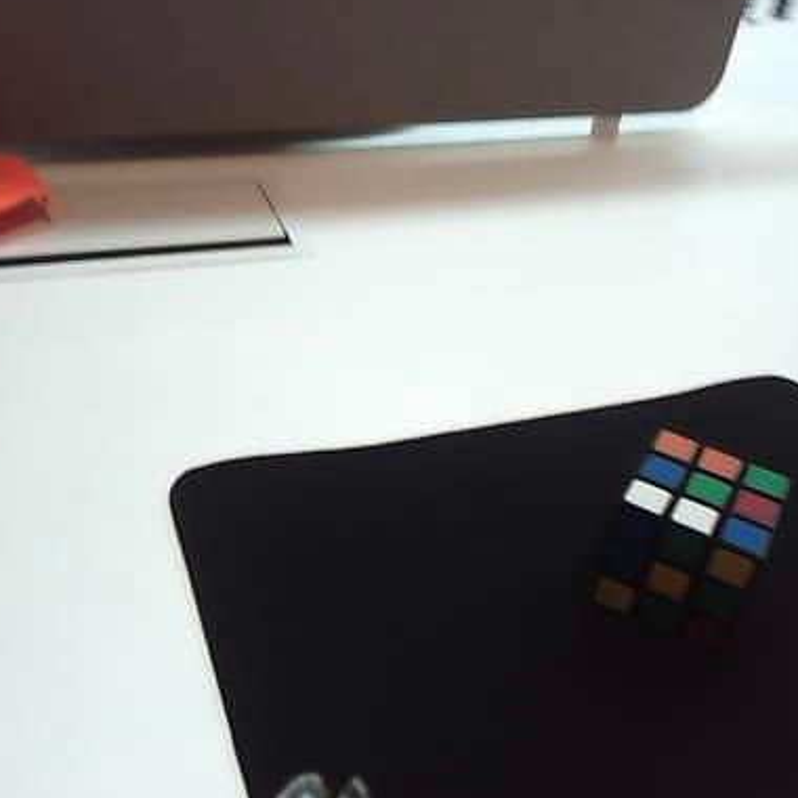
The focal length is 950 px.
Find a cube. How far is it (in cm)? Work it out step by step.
Position in the image: (700, 511)
Opposite edges: (655, 631), (723, 450)
Apparent span = sqrt((723 - 655)^2 + (631 - 450)^2) = 193 px
Actual span ≈ 8.2 cm
Depth = focal length * actual span / apparent span = 950 * 8.2 / 193 = 40.4 cm
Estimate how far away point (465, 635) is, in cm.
38.8
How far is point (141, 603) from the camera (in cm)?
38.8
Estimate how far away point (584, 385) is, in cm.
54.2
